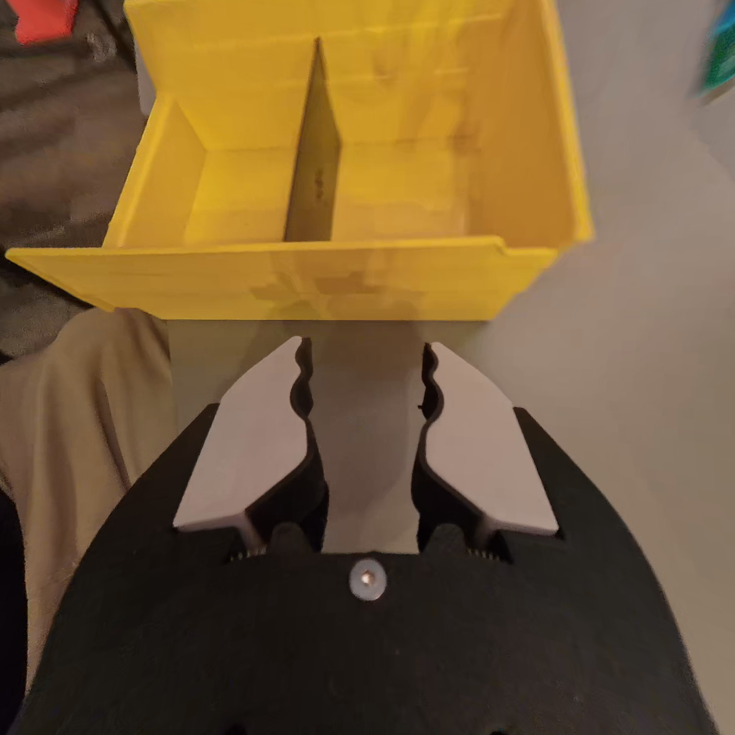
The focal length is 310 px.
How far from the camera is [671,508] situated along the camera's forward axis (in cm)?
18.2

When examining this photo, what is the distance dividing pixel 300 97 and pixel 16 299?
1.560 metres

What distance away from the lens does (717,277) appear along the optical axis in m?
0.222

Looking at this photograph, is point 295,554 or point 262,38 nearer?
point 295,554

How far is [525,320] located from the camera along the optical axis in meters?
0.227

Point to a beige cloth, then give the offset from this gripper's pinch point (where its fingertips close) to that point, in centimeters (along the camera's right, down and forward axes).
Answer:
(79,417), offset (-23.1, 5.1, 10.4)

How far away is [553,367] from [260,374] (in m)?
0.200

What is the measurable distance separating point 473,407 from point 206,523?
0.072m

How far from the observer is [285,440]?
3.09 inches

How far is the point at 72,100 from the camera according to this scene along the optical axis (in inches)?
60.49

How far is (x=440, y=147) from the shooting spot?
0.282 metres

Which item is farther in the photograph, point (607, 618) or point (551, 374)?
point (551, 374)

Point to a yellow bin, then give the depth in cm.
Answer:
[278,278], 17.3 cm

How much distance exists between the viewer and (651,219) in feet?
0.790

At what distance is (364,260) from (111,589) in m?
0.139

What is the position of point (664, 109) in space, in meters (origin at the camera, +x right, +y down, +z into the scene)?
(0.262, -0.227, 0.271)

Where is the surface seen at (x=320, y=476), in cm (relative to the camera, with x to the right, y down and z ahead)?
(-1.2, 2.8, 8.1)

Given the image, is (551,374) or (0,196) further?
(0,196)

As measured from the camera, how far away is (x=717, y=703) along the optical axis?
0.155 meters
